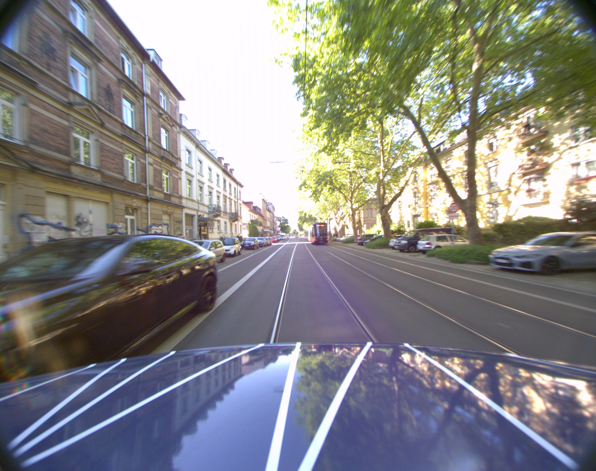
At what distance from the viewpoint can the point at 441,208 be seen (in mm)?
30073

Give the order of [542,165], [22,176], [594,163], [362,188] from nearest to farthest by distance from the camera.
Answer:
[22,176] → [594,163] → [542,165] → [362,188]

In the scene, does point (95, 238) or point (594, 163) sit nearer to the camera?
point (95, 238)

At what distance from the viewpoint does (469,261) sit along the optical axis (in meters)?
10.4

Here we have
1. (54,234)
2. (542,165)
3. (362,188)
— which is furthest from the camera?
(362,188)

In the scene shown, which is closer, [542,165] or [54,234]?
[54,234]

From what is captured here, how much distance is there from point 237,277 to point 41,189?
9418 millimetres

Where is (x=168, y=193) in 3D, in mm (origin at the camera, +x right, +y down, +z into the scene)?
(-11504, -3894, 18441)

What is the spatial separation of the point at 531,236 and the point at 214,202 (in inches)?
1277

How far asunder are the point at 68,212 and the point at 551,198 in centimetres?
3287

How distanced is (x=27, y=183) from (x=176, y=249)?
34.1 ft

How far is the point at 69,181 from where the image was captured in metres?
10.2

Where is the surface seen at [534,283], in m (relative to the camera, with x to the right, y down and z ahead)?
(8.13, 1.56, 7.22)

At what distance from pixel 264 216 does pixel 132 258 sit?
226 feet

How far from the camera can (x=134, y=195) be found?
1415cm

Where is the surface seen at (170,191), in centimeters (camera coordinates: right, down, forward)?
(-1138, -409, 1847)

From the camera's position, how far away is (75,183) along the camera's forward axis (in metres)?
10.4

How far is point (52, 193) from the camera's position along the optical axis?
31.7 feet

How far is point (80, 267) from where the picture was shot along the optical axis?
114 inches

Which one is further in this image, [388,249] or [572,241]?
[388,249]

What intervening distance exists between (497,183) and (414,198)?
45.5 feet

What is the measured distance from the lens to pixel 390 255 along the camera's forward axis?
16717 mm

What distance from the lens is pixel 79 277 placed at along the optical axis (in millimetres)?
3264
